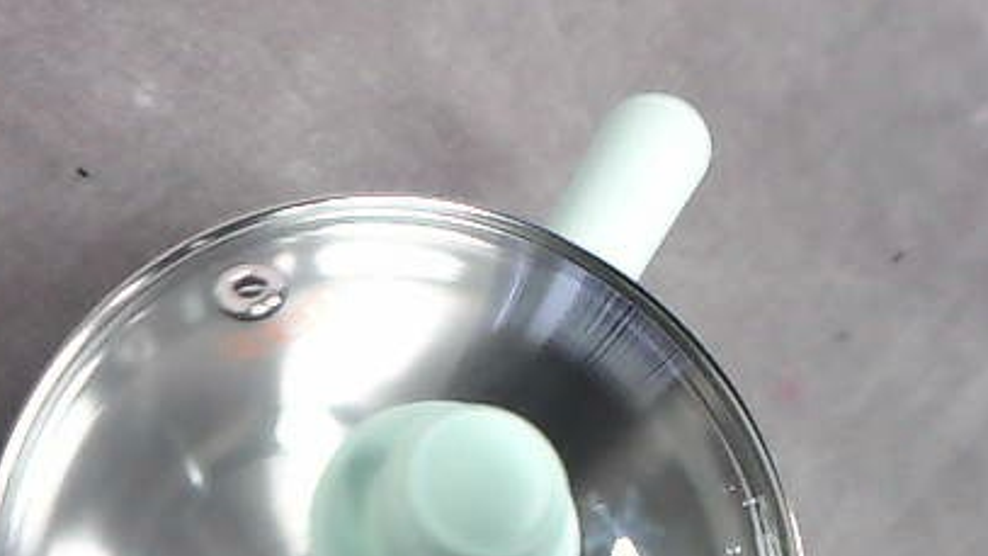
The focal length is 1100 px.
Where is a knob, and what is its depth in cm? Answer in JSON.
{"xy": [445, 535], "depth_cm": 17.1}
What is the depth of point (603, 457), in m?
0.243
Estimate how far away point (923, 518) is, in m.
0.417
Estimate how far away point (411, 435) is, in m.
0.179
